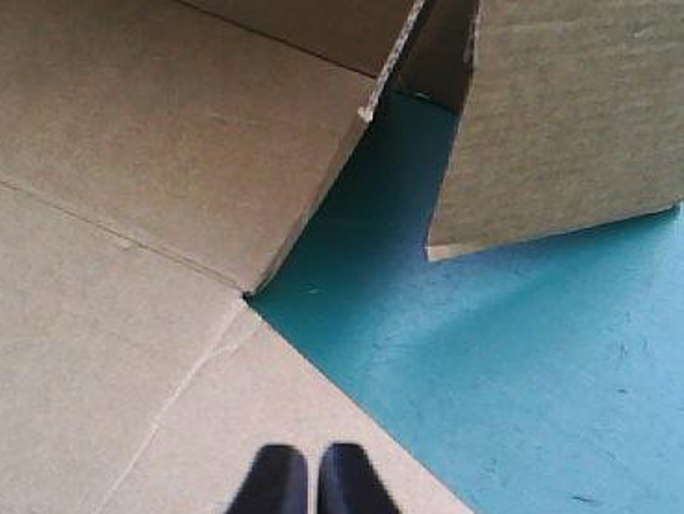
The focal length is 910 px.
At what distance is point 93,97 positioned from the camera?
308 mm

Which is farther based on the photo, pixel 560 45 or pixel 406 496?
pixel 406 496

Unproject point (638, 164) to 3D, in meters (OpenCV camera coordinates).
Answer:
(0.083, -0.026, 0.262)

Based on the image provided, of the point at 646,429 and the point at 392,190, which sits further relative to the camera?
the point at 392,190

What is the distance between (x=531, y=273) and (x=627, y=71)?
0.075 meters

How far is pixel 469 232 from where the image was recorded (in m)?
0.252

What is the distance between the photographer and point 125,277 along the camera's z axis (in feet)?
0.891

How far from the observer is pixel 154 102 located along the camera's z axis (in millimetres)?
309

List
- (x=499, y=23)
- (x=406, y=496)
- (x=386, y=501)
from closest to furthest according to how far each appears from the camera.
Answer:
(x=386, y=501) → (x=499, y=23) → (x=406, y=496)

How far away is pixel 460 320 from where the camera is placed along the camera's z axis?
271 mm

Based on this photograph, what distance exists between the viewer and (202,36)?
327 mm

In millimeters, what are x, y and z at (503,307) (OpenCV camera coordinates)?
(48, 15, 274)

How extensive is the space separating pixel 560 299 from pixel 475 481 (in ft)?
0.210

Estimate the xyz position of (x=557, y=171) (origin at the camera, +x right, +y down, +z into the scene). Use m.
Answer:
(0.057, -0.023, 0.247)

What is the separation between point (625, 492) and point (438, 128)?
5.13 inches

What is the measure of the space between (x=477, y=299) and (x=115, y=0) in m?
0.173

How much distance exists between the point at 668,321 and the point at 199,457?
142mm

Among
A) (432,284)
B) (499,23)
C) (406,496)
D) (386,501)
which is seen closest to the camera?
(386,501)

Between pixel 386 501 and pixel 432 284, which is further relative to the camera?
pixel 432 284

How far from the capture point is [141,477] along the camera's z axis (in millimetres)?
238

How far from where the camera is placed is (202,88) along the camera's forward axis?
314mm

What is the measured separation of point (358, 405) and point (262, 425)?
2.7cm

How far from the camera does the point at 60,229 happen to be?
10.99 inches
